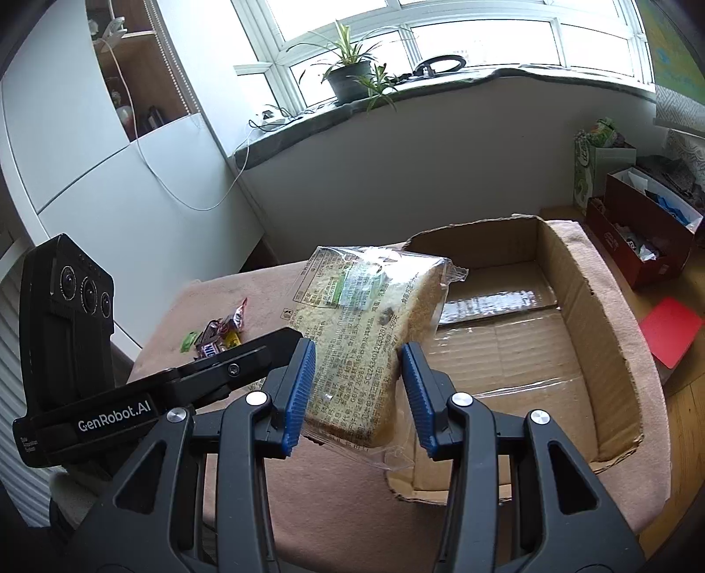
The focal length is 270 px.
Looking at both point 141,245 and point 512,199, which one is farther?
point 512,199

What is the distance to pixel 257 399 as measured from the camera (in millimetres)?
76

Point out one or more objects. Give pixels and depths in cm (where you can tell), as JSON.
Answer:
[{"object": "red box", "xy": [643, 238]}, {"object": "open cardboard box", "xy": [573, 335], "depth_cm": 18.6}]

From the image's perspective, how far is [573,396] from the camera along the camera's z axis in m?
0.154

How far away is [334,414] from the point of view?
0.107 m

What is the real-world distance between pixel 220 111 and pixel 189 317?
729 mm

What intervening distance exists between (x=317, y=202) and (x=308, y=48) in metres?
0.996

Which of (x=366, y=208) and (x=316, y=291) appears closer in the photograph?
(x=316, y=291)

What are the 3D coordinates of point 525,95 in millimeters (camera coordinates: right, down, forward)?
(463, -494, 498)

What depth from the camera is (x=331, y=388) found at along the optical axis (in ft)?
0.375

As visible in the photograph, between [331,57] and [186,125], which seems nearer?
[186,125]

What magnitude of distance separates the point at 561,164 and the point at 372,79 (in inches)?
24.26

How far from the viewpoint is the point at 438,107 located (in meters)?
0.587

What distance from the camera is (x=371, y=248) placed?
154 mm

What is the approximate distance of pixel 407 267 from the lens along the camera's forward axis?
0.460 feet

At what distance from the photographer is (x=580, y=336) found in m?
0.174

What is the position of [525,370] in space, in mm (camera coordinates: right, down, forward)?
(150, 81, 193)

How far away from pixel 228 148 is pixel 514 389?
974 mm
